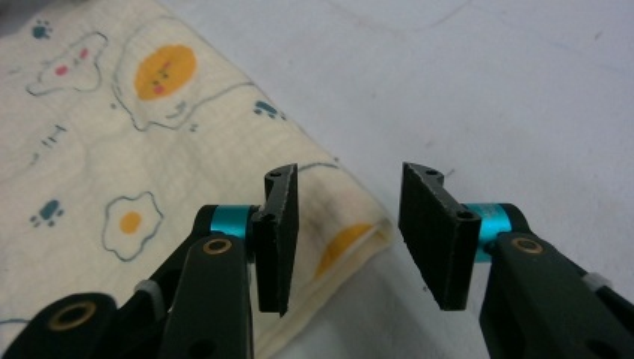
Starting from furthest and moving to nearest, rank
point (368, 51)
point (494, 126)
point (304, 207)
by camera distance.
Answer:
1. point (368, 51)
2. point (494, 126)
3. point (304, 207)

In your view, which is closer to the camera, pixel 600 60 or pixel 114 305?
pixel 114 305

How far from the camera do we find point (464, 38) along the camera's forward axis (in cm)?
14.9

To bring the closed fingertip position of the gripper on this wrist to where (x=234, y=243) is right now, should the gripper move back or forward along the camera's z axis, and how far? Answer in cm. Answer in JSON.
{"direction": "back", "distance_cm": 4.5}

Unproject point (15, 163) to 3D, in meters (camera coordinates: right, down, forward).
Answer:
(-0.171, -0.009, 0.183)

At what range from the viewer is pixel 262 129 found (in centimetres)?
12.9

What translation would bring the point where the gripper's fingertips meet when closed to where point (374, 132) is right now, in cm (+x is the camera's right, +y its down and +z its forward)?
(1.6, -2.6, 2.5)

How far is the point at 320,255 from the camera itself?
10.1 cm

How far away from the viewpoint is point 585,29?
13.6cm

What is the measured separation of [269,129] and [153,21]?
0.387 feet

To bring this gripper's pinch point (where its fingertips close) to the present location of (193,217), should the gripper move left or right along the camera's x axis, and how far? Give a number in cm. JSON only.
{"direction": "left", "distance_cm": 5.8}

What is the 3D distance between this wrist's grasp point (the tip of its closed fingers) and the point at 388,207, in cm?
2.0

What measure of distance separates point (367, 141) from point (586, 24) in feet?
0.347

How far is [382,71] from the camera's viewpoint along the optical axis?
5.95 inches

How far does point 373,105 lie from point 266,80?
58mm

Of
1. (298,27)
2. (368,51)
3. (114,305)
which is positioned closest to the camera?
(114,305)

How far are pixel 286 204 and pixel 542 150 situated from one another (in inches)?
3.91

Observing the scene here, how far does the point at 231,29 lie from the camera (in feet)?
0.630

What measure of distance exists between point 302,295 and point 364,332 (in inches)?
0.94

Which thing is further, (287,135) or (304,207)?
(287,135)

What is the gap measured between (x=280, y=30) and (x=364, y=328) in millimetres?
155

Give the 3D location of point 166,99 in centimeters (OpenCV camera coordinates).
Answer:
(-7.1, -3.8, 15.3)

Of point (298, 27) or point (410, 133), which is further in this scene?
point (298, 27)

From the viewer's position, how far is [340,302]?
0.110m

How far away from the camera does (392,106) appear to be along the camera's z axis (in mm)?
141

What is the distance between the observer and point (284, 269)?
0.074 metres

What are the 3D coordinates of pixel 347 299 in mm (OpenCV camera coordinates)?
(10, 41, 110)
